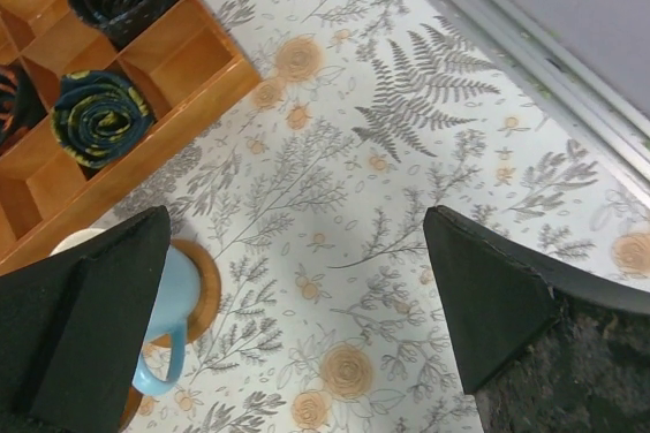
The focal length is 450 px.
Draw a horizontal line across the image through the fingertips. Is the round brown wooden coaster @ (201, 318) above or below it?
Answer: below
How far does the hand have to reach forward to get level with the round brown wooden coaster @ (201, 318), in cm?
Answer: 5.8cm
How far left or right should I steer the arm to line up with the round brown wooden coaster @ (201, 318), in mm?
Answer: left: 81mm
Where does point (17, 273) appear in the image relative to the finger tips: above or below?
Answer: below
